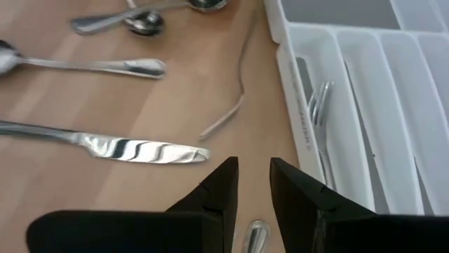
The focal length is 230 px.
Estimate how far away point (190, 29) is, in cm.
25.5
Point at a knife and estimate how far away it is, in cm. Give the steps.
Position in the image: (106, 147)
Edges: (102, 157), (105, 136)
Apparent size = √((105 - 102)² + (157 - 136)²) = 21 px
Physical size ≈ 1.9 cm
Distance from the camera = focal length × physical size / apparent size = 230 × 1.9 / 21 = 20.8 cm
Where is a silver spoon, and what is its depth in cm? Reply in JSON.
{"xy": [145, 24], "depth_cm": 23.7}
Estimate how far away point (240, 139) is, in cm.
23.2
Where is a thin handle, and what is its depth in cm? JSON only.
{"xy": [11, 128], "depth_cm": 18.4}
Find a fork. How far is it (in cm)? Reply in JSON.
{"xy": [318, 102], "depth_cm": 23.9}
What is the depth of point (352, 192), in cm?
22.5
